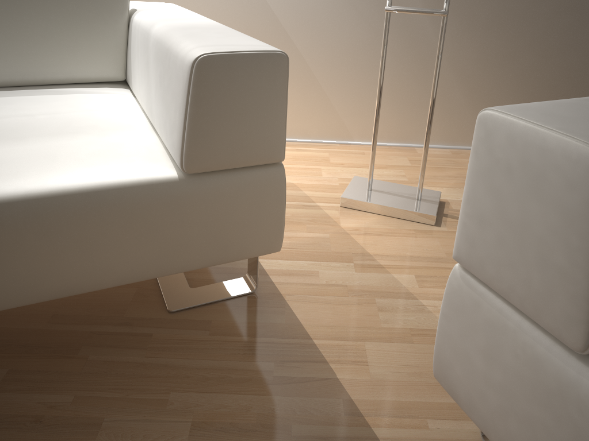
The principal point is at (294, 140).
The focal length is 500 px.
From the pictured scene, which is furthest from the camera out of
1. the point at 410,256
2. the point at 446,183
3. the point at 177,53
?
the point at 446,183

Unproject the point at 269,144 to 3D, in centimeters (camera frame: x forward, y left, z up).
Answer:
(87, 4, -1)

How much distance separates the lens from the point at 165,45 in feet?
3.05

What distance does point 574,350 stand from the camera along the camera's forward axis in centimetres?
48

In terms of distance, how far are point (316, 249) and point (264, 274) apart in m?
0.18

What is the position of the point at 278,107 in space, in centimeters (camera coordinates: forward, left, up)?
(85, 3, 5)

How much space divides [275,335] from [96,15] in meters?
0.88

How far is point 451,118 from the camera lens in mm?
2080

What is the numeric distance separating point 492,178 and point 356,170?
1.31 meters

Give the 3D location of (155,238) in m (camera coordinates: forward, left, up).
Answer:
(0.83, 0.23, -0.16)

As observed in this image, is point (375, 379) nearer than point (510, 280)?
No

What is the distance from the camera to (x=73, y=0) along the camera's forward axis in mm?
1237

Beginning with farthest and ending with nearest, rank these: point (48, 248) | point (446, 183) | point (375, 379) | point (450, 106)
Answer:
point (450, 106), point (446, 183), point (375, 379), point (48, 248)

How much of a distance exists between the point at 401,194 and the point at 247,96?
35.8 inches

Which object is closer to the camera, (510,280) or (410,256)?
(510,280)

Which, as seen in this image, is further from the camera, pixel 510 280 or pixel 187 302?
pixel 187 302

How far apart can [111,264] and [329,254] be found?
0.64 meters

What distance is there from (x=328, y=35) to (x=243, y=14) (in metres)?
0.34

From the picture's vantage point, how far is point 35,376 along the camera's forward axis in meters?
0.89

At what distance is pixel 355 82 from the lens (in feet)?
6.66

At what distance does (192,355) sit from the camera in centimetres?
96

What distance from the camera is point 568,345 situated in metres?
0.48

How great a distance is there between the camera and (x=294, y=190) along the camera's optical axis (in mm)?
1662
